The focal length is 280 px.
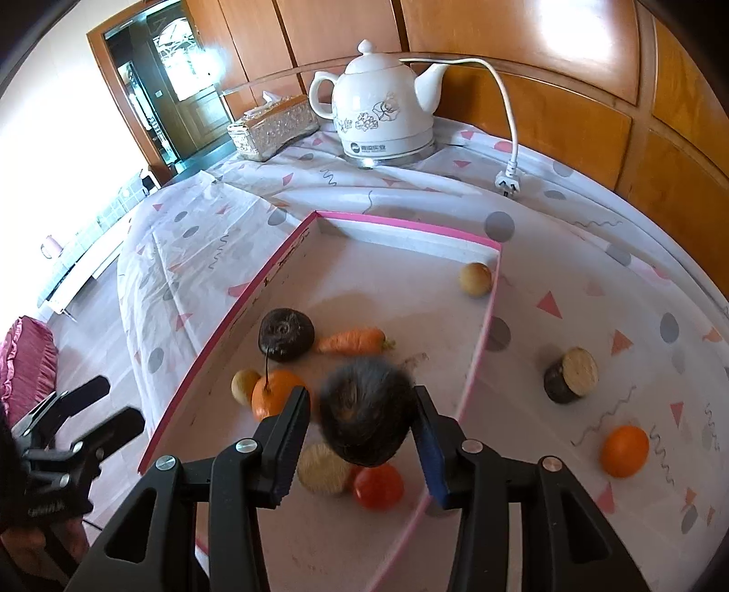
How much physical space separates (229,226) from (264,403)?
304 millimetres

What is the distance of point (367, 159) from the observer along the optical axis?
369 millimetres

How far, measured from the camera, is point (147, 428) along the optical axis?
221 mm

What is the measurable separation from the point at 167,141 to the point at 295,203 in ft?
14.011

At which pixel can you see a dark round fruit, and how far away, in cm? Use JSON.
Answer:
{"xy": [367, 410], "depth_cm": 9.8}

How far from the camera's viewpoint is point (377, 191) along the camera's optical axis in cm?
29.6

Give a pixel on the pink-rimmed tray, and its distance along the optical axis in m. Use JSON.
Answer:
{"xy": [401, 223], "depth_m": 0.239}

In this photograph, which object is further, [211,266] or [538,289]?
[211,266]

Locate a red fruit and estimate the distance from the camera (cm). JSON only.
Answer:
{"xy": [377, 486], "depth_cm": 13.2}

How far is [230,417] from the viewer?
19.5 cm

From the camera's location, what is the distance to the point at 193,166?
0.655 metres

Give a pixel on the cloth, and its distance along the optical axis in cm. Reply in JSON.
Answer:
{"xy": [571, 474], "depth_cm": 5.5}

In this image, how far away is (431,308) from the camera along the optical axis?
0.214 m

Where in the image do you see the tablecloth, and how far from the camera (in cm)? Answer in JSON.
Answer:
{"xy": [569, 273], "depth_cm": 20.9}

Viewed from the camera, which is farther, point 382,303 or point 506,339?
point 382,303

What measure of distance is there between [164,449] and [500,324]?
292mm

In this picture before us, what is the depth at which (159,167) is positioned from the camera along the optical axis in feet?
5.693

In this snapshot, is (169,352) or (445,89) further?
(445,89)

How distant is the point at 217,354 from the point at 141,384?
0.170 meters

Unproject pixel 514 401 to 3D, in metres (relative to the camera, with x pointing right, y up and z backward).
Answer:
(0.108, -0.058, -0.166)

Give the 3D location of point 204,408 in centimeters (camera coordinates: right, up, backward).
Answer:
(-13.0, -7.6, -20.3)

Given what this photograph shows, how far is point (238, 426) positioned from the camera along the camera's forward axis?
0.190 m
